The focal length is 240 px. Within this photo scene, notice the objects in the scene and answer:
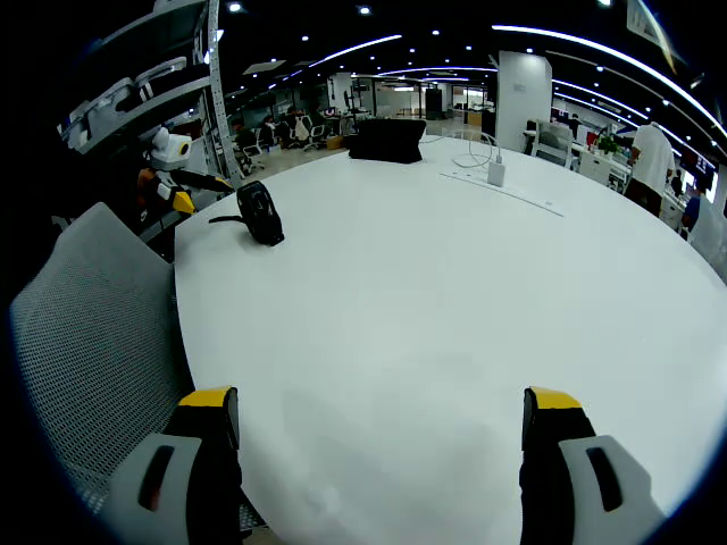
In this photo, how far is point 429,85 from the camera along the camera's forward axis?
4.79m

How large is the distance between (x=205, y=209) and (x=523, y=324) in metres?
0.74

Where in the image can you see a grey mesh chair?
(90, 353)

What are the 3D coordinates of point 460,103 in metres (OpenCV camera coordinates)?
(2.273, -4.563, 4.779)

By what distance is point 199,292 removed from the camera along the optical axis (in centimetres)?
26.7

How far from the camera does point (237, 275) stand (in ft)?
0.94

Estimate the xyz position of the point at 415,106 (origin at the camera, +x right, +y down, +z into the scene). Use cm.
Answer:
(106.7, -441.7, 496.4)

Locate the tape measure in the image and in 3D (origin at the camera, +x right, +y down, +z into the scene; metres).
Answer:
(259, 212), at (-0.165, -0.095, 0.312)

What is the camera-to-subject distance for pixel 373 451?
0.424 ft

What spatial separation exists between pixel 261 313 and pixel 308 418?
12.5cm

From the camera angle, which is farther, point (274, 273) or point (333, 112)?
point (333, 112)

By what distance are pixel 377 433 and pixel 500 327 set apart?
0.14 meters

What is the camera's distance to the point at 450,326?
202 mm

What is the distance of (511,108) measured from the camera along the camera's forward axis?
364.0 cm

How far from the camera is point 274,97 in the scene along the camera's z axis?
454.0 cm

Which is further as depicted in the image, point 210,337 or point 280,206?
point 280,206

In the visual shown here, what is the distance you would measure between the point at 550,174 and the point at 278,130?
223.92 inches

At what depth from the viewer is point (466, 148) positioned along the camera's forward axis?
0.78 m

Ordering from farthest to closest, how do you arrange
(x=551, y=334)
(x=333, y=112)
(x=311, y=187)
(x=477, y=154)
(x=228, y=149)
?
(x=333, y=112) > (x=228, y=149) > (x=477, y=154) > (x=311, y=187) > (x=551, y=334)
